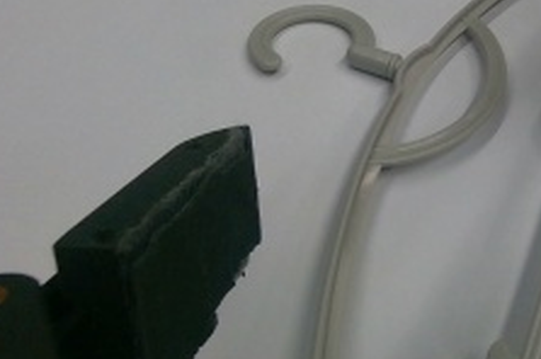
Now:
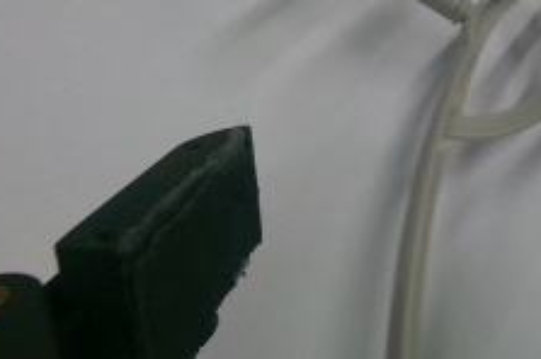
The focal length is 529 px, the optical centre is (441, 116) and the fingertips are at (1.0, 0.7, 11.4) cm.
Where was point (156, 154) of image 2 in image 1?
[151, 158]
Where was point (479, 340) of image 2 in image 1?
[400, 325]
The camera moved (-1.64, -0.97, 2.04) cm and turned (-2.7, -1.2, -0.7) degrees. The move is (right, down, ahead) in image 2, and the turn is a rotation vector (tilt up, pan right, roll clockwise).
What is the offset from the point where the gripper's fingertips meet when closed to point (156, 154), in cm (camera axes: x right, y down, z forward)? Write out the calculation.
Same point in image 1: (151, 158)
Lens distortion: small
With the camera's turn undone = (151, 158) rotated by (2.7, 1.2, 0.7) degrees = (166, 129)
Shift in y = 129 - 154 = -25 px
Pixels from centre = 129 - 116 = 13 px
Depth = (focal length * move down - pixels from centre * move ahead) / shift = (529 * (-0.97) - 13 * 2.04) / (-25) = (-513.13 - 26.52) / (-25) = -539.65 / (-25) = 21.6 cm
Right of the camera ≈ -11.8 cm
Down from the camera ≈ 1.5 cm
Offset = (right, down, depth) - fingertips = (-11.8, 1.5, 21.6) - (1.0, 0.7, 11.4) = (-12.8, 0.8, 10.2) cm
Between the fingers? no
